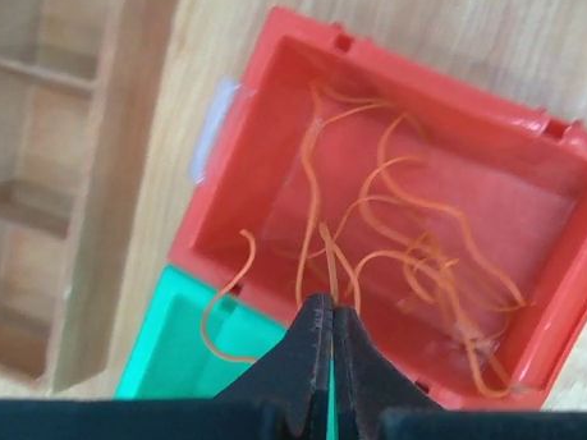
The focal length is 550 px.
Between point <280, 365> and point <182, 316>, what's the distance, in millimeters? 176
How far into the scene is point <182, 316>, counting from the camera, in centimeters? 26.5
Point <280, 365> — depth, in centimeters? 9.7
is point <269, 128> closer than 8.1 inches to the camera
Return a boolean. False
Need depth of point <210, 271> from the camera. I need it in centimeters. 24.3
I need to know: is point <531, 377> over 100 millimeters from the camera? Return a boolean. True
